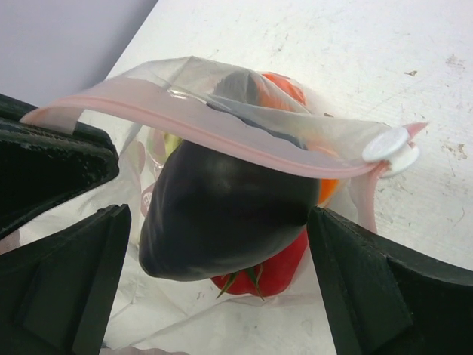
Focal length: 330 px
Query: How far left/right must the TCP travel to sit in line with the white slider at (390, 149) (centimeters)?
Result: right 5.6
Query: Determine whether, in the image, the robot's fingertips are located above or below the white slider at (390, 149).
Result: below
